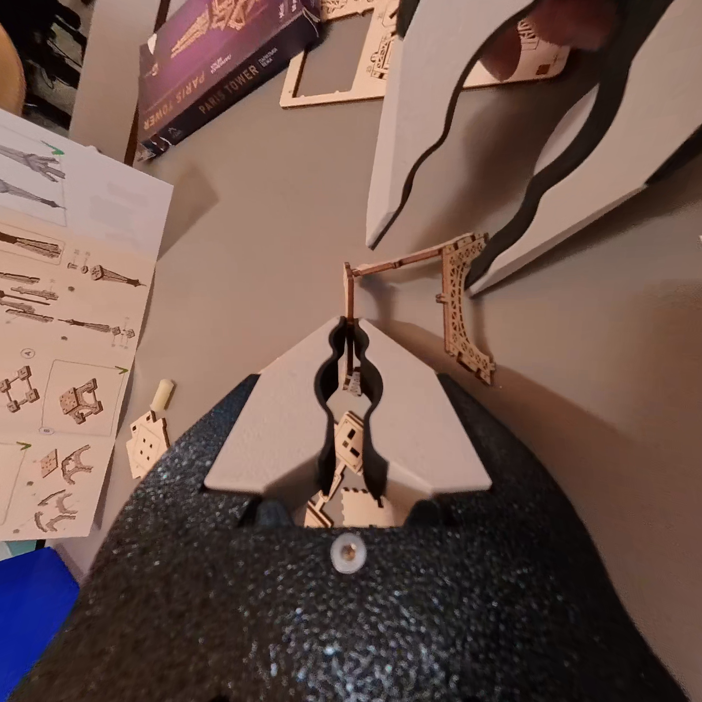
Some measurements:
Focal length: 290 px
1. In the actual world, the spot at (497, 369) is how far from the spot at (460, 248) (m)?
0.056 m
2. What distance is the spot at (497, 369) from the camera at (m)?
0.132 m
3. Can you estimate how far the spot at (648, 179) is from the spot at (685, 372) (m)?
0.069 m
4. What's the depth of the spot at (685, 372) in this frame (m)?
0.104 m
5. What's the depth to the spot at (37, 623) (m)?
0.248 m
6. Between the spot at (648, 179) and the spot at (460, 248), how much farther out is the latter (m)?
0.041 m
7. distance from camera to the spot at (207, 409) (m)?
0.220 m
